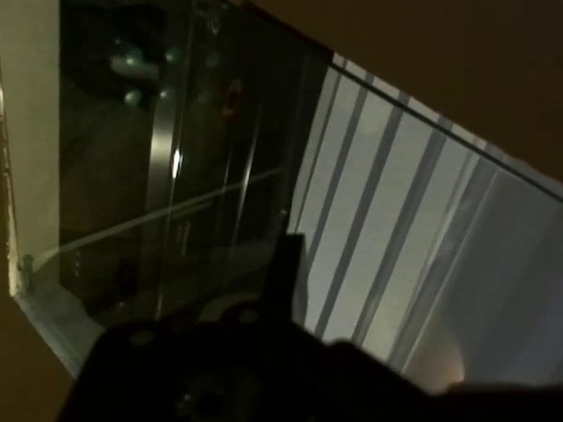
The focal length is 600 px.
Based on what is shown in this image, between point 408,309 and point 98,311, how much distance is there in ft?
1.163

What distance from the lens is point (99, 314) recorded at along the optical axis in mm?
665

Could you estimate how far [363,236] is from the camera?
48.0 cm

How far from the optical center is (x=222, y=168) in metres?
0.497

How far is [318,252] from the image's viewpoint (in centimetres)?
52.7

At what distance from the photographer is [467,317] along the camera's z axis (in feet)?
1.398

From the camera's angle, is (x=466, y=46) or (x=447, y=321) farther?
(x=447, y=321)

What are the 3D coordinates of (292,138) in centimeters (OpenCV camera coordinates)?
(0.9, -5.9, 48.9)

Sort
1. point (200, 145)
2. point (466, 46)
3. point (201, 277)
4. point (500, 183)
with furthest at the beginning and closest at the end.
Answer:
point (201, 277) > point (200, 145) > point (500, 183) > point (466, 46)

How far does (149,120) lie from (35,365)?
0.397 metres

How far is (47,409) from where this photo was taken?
779 millimetres

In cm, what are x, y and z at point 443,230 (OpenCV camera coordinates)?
(11.5, 1.4, 41.7)

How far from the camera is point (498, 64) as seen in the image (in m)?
0.242

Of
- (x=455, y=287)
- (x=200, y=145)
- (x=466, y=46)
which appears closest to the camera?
(x=466, y=46)

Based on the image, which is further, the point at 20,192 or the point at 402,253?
the point at 20,192

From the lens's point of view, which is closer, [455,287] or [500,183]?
[500,183]

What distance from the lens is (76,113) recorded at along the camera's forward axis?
0.576 m

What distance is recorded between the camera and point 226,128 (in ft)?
1.557

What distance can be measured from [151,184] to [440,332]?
10.57 inches

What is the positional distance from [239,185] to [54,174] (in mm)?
235

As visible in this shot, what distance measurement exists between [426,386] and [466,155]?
20.3cm

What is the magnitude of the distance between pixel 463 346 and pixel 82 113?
0.391m

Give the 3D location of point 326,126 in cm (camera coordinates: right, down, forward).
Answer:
(3.6, -6.7, 46.7)
